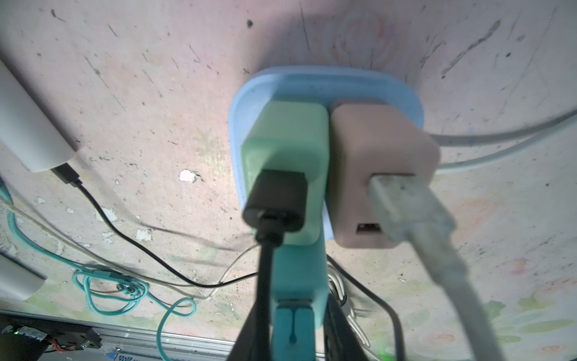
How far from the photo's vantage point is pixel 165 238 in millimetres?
198

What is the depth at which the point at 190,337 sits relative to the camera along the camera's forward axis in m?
0.33

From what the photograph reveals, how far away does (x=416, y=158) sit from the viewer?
6.5 cm

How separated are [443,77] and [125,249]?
29.9 centimetres

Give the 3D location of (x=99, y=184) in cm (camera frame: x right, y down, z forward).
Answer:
(-15.8, -0.2, 16.6)

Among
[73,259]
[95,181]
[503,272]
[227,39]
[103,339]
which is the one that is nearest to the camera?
[227,39]

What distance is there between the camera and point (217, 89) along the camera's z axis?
0.12 m

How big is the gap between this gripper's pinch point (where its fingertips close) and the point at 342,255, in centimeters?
10.9

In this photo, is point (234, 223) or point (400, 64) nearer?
point (400, 64)

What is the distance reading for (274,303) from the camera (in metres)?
0.07

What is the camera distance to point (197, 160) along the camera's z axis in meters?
0.15

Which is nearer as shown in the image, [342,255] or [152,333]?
[342,255]

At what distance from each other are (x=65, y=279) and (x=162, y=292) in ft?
0.40

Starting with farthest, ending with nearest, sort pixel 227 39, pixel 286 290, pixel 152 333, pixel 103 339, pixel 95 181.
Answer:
pixel 103 339 → pixel 152 333 → pixel 95 181 → pixel 227 39 → pixel 286 290

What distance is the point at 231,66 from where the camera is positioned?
0.11 meters

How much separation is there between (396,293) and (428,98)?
0.630ft

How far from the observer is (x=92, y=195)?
0.569 feet

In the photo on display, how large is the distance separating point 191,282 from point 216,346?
0.595ft

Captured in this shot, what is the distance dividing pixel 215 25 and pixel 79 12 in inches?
2.79

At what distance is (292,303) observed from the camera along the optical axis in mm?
73

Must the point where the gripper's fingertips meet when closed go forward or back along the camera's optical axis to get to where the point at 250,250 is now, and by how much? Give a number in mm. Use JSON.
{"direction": "forward", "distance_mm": 98}

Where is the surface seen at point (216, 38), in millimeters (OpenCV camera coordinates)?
(-39, -73, 107)

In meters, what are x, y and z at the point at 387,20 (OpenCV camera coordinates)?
(0.047, -0.075, 0.098)

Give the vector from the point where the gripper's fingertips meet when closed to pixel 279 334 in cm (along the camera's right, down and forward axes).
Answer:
(-0.5, -0.3, -2.6)

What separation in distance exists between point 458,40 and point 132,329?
19.88 inches

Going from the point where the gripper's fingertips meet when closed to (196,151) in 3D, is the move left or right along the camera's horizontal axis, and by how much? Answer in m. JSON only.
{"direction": "left", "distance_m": 0.068}

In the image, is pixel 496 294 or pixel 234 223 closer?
pixel 234 223
